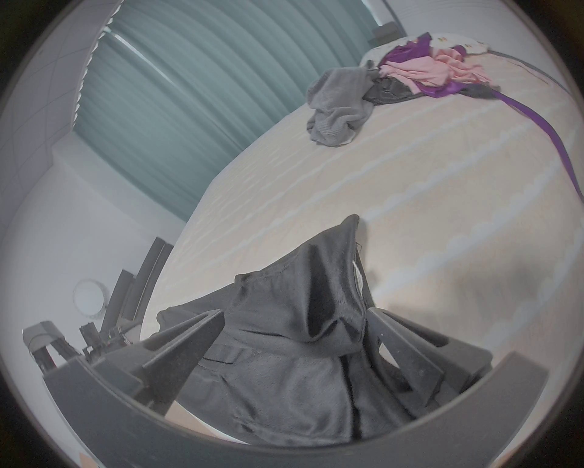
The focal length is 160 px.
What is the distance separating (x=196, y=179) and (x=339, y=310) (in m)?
2.179

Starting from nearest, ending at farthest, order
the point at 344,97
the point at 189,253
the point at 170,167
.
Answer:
the point at 344,97 → the point at 189,253 → the point at 170,167

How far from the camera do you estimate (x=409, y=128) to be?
0.188 m

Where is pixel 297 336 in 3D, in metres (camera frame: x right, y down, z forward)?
(0.005, 0.094, 0.129)

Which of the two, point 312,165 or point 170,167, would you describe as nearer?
point 312,165

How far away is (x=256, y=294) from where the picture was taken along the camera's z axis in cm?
19.7

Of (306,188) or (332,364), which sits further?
(306,188)

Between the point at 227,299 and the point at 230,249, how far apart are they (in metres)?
0.121

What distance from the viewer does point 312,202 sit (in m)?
0.236

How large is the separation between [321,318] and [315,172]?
0.783ft

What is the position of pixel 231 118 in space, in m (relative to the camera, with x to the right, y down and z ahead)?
(-0.575, -1.089, 1.231)

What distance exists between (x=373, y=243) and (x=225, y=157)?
1.825 m

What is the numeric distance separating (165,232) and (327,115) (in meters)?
2.642

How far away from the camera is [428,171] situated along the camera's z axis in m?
0.139

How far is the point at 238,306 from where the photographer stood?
0.200 m

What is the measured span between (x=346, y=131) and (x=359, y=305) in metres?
0.285

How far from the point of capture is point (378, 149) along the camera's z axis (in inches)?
8.25

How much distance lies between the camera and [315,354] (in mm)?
108

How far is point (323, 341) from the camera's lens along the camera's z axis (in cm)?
11.1

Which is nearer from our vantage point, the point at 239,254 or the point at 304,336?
the point at 304,336

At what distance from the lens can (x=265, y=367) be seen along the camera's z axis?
12.7 centimetres

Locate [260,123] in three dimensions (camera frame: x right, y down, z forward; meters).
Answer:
(-0.293, -1.029, 1.284)

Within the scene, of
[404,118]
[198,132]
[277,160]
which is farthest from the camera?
[198,132]
